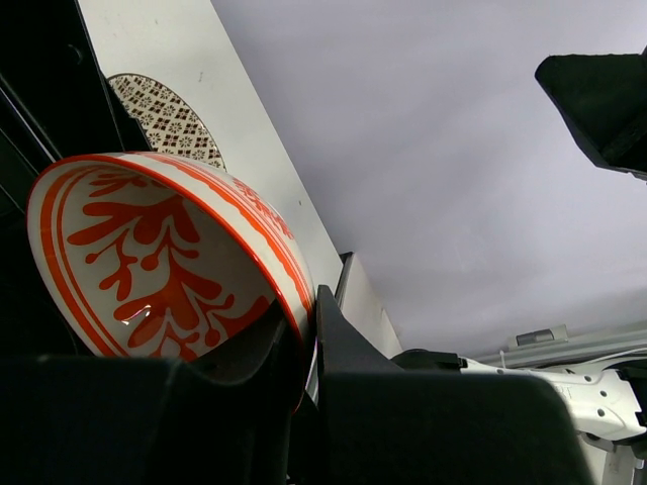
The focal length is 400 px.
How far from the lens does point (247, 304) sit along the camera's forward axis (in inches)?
6.28

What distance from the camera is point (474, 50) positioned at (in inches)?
19.68

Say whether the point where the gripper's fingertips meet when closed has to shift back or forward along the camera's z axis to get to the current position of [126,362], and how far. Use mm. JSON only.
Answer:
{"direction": "back", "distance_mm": 115}

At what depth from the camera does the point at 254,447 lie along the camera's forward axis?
6.2cm

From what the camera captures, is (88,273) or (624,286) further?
(624,286)

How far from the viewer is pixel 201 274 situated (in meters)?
0.167

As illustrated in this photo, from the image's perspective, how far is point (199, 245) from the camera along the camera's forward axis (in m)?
0.162

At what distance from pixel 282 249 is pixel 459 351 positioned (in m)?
0.763

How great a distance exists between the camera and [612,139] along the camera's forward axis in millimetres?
233

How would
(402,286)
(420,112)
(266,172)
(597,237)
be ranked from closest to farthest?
(266,172) → (420,112) → (597,237) → (402,286)

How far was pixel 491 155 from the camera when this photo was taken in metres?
0.564

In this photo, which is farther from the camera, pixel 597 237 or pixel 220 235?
pixel 597 237

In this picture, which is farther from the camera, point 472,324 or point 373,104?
point 472,324

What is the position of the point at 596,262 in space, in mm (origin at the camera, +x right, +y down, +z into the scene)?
(438, 27, 624)

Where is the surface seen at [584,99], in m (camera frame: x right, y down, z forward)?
(0.151, -0.084, 0.225)

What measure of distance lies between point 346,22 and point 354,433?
1.871ft

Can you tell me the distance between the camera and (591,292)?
65.6 cm

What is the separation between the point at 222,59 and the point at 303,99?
0.432ft

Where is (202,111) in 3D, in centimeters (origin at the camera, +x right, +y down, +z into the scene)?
(-12.4, -13.8, 40.8)

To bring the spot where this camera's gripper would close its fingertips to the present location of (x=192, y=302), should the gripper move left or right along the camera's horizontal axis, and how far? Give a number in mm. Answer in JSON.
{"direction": "left", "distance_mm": 50}

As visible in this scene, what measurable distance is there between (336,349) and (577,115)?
0.743ft

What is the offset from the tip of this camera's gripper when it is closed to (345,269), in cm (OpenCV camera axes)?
(4.4, 2.2, 50.7)

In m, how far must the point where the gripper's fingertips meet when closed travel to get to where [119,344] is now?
0.084

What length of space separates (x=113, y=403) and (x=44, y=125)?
19.0 cm

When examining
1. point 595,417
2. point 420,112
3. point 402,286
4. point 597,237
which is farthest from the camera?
point 402,286

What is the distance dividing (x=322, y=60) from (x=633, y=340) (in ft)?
2.224

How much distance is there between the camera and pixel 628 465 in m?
0.499
